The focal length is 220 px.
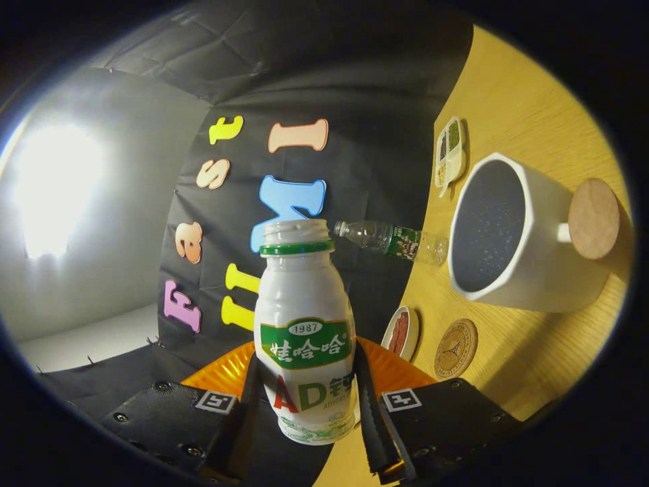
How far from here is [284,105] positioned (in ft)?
2.931

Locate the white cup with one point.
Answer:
[516, 237]

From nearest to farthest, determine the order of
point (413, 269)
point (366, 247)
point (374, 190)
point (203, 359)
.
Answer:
point (366, 247) < point (413, 269) < point (374, 190) < point (203, 359)

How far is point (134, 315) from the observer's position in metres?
1.080

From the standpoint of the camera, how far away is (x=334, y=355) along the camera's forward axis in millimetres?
96

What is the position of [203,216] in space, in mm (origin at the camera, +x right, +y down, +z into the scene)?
(-596, -162, 981)

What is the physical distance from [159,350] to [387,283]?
127.1 centimetres

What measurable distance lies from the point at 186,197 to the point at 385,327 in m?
1.210

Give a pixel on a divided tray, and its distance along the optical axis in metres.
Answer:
[450,154], 0.368 metres

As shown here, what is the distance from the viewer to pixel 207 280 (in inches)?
37.24

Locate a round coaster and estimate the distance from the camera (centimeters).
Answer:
(455, 348), 19.3 centimeters

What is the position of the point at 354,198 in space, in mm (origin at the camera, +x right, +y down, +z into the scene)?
(108, -184, 773)

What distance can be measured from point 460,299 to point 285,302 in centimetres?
25.4

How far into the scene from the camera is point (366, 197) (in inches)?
29.97

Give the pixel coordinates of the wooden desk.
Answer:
(523, 115)

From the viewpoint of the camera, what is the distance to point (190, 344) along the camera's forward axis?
94.1 centimetres

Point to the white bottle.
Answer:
[304,331]

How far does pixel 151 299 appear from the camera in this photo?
1.206 metres

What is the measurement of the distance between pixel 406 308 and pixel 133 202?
1524 millimetres

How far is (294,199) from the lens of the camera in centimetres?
84.2

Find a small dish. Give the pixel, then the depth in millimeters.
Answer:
[401,333], 380 millimeters

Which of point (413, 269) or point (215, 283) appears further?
point (215, 283)
